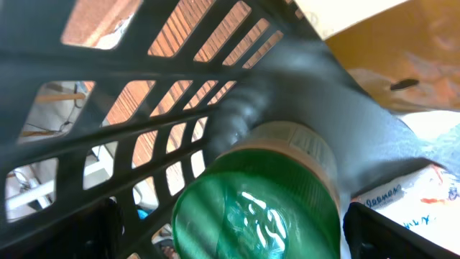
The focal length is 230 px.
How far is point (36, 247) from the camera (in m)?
0.058
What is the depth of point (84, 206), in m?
0.092
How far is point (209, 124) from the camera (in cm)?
15.8
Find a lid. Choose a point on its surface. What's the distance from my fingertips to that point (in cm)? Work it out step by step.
Where the fingertips would meet: at (228, 212), depth ≈ 9.5 cm
Lid: at (254, 211), depth ≈ 8.4 cm
Ahead = object depth - fingertip depth = 8.4 - 9.5 = -1.1 cm
Right of the fingertips ≈ 0.9 cm
Down from the fingertips ≈ -0.4 cm
Total distance = sqrt(ahead^2 + right^2 + down^2) = sqrt((-1.1)^2 + 0.9^2 + (-0.4)^2) = 1.5 cm
